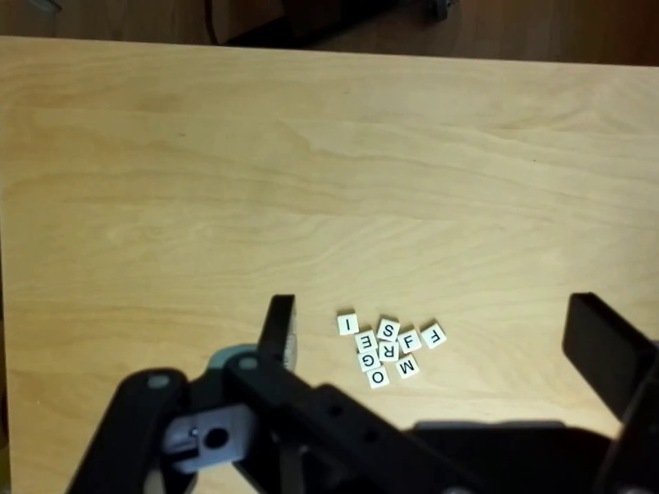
quick q: the spot at column 415, row 379 under 34 inches from the cam?
Yep
Compute the depth of the spot at column 590, row 164 in camera coordinates. Answer in inches.
17.9
Along the viewing direction, how far away is the spot at column 3, row 381 (inches)?
53.1
